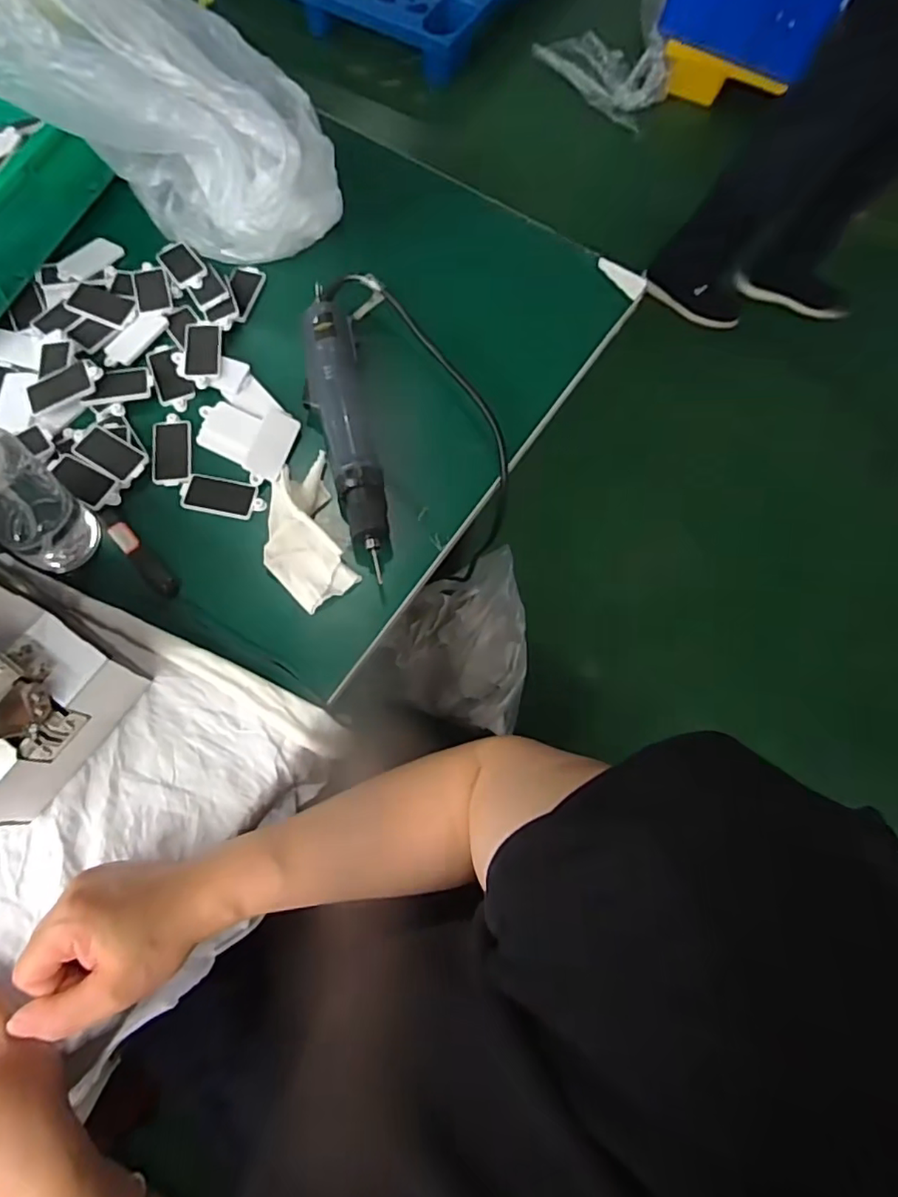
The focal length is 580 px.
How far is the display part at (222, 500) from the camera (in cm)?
49.6
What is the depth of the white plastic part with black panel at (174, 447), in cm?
51.1
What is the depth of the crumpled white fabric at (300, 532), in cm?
47.2
